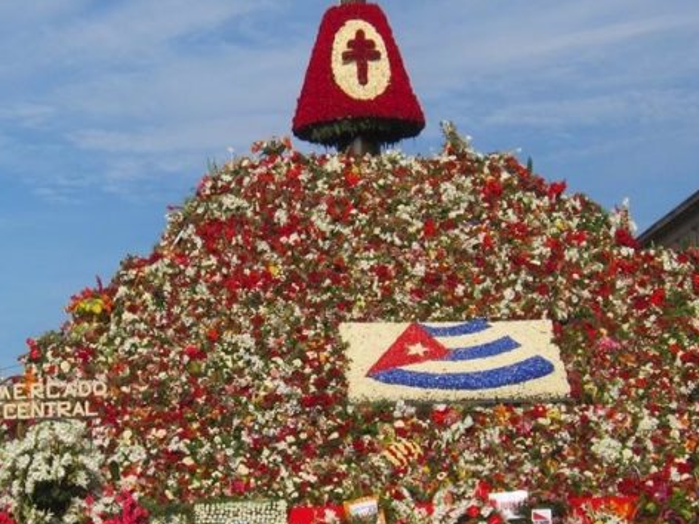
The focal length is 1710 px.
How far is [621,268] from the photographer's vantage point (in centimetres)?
2635

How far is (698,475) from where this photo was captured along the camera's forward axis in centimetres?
2095

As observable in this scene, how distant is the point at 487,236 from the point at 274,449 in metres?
6.07

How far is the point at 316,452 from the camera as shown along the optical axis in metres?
22.2

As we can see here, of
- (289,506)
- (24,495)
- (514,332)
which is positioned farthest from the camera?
(514,332)

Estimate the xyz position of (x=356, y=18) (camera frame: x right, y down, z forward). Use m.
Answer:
(0.11, -4.28, 30.67)

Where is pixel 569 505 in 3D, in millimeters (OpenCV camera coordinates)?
(2464, 2731, 19256)

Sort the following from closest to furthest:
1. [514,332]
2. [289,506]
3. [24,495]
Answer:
[24,495], [289,506], [514,332]

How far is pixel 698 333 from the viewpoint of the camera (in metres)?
25.1

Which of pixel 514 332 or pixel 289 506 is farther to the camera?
pixel 514 332

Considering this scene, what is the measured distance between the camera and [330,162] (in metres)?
28.7

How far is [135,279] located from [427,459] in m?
6.58

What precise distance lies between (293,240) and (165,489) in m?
6.19

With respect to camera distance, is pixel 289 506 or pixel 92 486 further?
pixel 289 506

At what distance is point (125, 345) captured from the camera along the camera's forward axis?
24655mm

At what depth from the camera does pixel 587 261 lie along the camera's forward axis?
86.6 feet

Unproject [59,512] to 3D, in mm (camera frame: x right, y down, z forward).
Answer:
(-2954, 2558, 17271)

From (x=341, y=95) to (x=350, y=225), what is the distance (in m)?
4.05

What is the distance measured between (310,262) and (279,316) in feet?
4.50

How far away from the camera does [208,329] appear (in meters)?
24.6

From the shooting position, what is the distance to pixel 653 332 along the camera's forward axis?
990 inches

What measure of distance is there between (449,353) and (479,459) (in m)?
2.86
